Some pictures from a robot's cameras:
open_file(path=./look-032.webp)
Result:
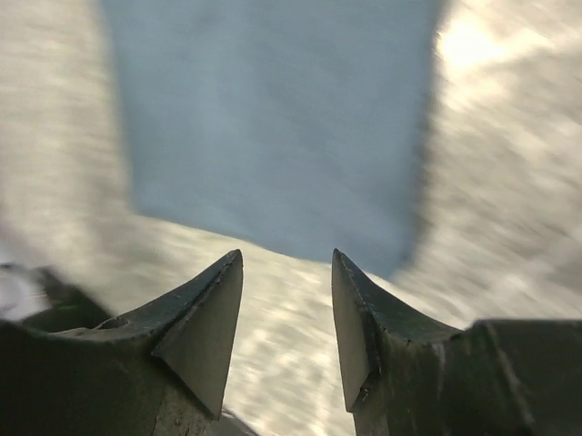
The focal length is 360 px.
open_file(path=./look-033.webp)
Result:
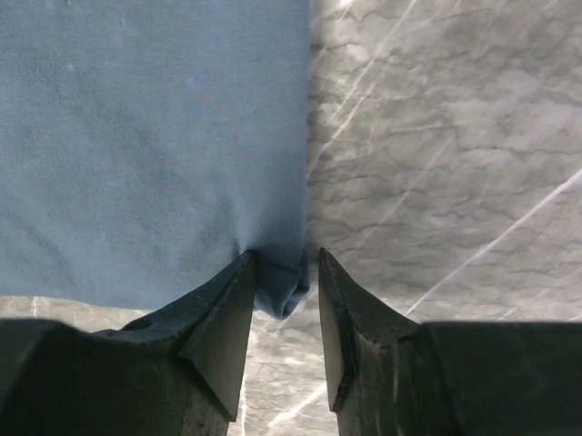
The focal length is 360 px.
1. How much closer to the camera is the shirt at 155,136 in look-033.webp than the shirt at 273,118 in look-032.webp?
4.0 in
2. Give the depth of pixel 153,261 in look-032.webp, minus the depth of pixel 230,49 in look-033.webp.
9.2 in
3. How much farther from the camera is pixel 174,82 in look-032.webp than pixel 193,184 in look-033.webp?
5.2 in
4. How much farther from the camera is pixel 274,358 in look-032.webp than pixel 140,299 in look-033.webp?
4.6 in
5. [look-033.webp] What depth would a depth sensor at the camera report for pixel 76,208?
Roughly 5.8 in
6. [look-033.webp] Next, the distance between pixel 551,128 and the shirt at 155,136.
Roughly 5.3 in
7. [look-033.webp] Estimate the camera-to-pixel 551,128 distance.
Roughly 4.5 in
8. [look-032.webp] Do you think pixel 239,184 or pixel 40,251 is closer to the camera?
Pixel 239,184
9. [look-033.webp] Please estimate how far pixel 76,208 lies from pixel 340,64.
Roughly 4.7 in
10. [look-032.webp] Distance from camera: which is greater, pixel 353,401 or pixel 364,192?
Pixel 364,192
